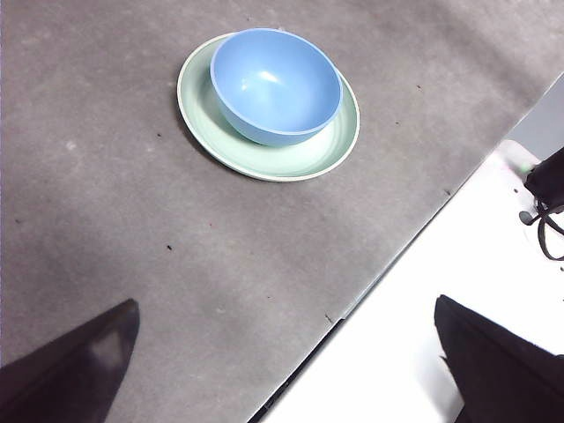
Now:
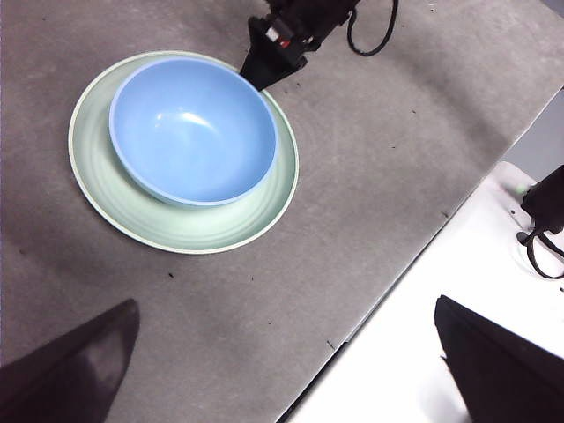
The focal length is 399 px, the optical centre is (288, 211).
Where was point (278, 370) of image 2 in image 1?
[277, 343]
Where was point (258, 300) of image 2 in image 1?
[257, 273]
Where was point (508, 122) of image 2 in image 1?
[515, 99]
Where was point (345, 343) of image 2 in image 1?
[341, 320]
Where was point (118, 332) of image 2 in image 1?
on the gripper
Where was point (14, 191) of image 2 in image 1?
[9, 159]
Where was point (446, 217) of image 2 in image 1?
[448, 195]
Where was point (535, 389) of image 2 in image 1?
on the gripper
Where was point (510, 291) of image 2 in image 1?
[510, 269]
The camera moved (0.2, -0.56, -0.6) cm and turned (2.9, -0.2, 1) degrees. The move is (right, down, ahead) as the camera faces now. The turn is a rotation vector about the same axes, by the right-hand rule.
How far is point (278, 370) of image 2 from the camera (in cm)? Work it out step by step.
In image 1: (277, 343)
Lens distortion: small
Corrected for the turn = (277, 343) rotated by (-2.9, 0.2, -1) degrees = (281, 366)
Disparity in y = 366 - 370 = -4 px, too small to triangulate
Estimated depth ≈ 34.4 cm
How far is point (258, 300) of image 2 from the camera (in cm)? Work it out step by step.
In image 1: (257, 273)
Lens distortion: small
Corrected for the turn = (257, 273) rotated by (-2.9, 0.2, -1) degrees = (259, 294)
Disparity in y = 294 - 300 = -6 px, too small to triangulate
Estimated depth ≈ 37.0 cm
